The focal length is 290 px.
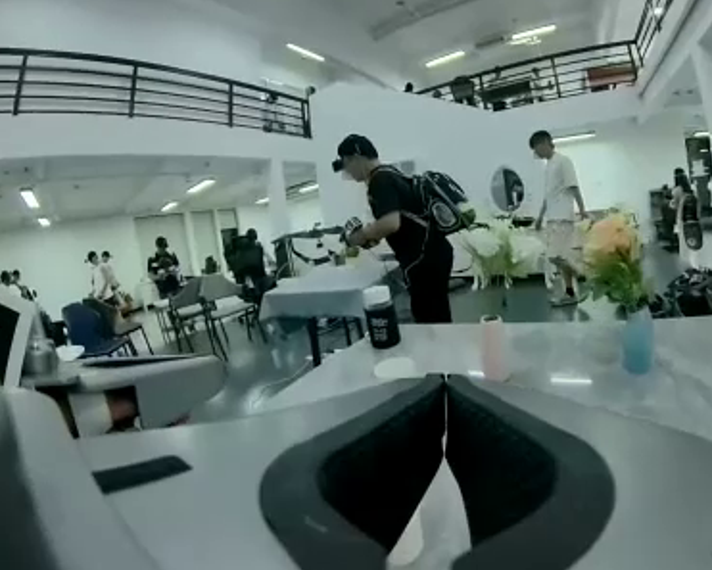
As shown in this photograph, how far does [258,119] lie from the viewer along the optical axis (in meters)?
4.155

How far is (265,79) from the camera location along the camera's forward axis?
4376 mm

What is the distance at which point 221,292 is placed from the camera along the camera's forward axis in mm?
3205

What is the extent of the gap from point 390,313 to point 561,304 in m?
2.408

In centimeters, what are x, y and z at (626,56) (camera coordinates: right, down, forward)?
(423.2, -374.9, 244.2)

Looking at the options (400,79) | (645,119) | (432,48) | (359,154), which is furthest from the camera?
(400,79)

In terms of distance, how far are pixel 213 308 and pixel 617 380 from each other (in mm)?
3388

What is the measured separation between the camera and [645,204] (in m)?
3.168

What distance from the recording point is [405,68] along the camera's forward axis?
17.529ft

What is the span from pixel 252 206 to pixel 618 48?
7214 millimetres

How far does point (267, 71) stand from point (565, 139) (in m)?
5.487

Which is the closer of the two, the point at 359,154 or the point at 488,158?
the point at 359,154

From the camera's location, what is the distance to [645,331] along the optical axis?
33.4 centimetres

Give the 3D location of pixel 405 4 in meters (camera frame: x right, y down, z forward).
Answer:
(0.606, -5.595, 4.221)

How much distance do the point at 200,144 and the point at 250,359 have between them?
288.9 cm

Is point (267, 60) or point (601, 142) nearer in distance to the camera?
point (601, 142)

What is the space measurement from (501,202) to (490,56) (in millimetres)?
3672

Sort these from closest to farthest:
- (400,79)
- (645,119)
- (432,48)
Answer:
1. (645,119)
2. (432,48)
3. (400,79)

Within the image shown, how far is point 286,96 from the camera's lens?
451.8 centimetres

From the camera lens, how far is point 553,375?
46.0 cm

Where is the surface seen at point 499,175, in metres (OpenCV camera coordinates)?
(1.756, -1.360, 3.124)

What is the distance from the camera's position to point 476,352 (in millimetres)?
635
